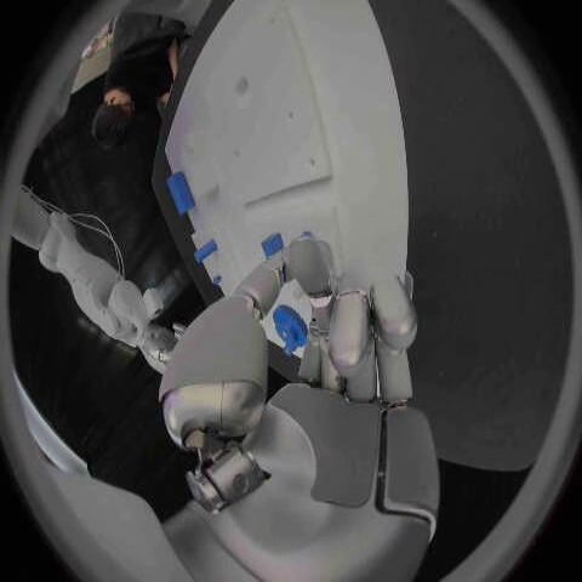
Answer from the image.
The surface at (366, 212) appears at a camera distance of 103 mm.
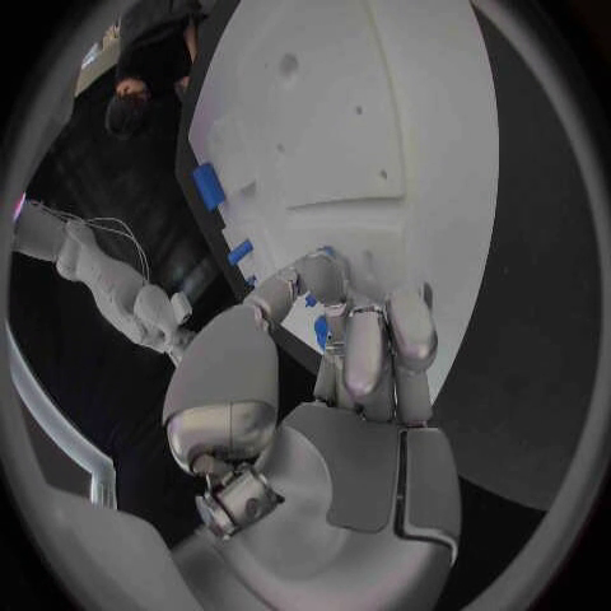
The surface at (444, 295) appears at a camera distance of 97 mm.
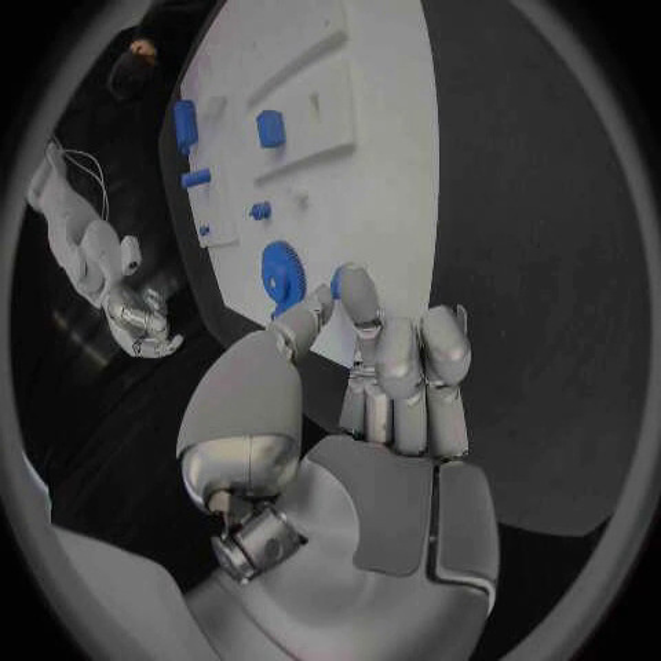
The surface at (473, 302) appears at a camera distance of 107 mm.
